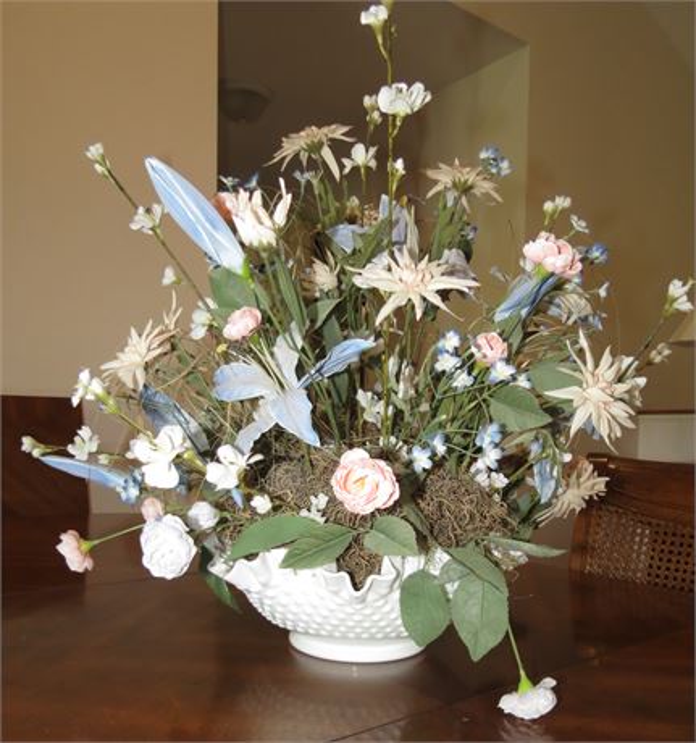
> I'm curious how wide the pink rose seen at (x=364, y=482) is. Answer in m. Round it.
0.05 metres, roughly.
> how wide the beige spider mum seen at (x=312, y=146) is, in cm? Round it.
Probably around 8 centimetres.
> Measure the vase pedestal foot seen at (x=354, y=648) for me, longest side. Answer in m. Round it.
Somewhere around 0.12 metres.
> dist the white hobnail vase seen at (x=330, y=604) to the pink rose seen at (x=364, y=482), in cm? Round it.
That's roughly 15 centimetres.
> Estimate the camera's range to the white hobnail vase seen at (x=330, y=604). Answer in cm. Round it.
Maybe 108 centimetres.
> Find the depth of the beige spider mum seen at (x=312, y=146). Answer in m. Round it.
The depth is 1.21 metres.
